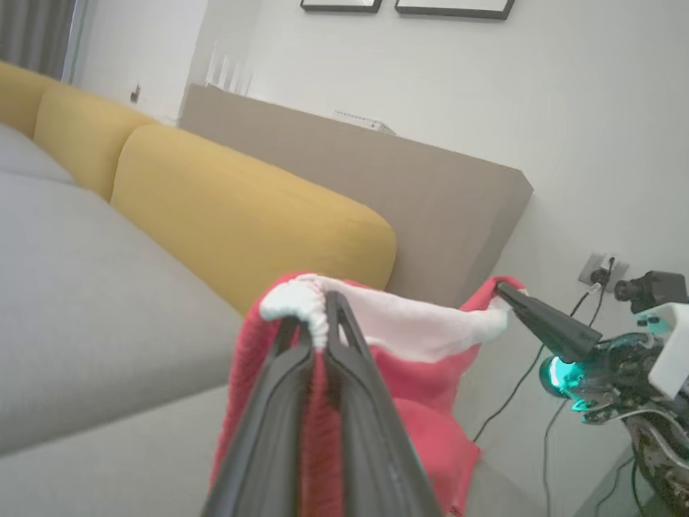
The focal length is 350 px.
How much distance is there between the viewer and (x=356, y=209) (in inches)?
33.10

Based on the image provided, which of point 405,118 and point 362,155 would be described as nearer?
point 362,155

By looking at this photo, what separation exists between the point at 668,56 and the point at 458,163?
2.119 ft

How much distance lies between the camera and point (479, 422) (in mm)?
1171

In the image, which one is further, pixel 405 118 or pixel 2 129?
pixel 2 129

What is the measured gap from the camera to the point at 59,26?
100.29 inches

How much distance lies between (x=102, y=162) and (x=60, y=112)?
687mm

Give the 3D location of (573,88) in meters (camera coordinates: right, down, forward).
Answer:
(0.675, -0.503, 1.086)

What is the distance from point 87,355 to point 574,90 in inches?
54.18

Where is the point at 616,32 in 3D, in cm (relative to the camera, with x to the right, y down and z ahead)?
(77.1, -64.0, 103.2)

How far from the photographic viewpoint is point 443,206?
959mm

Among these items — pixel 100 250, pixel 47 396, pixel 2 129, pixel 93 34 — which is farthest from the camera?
pixel 93 34

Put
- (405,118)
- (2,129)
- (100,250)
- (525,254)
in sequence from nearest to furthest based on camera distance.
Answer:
(100,250) → (525,254) → (405,118) → (2,129)

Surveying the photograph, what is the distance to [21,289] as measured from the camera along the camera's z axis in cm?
53.1

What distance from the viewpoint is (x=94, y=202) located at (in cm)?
110.8

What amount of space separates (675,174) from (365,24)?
120.0cm

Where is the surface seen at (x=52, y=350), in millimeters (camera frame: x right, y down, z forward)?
(-417, 130, 455)

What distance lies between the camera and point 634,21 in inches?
39.82

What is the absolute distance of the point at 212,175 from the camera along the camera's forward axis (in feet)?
3.343

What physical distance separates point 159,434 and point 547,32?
1438mm

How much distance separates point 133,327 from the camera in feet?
1.862

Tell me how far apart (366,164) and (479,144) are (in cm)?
41.7

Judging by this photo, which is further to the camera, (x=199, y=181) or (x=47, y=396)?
(x=199, y=181)
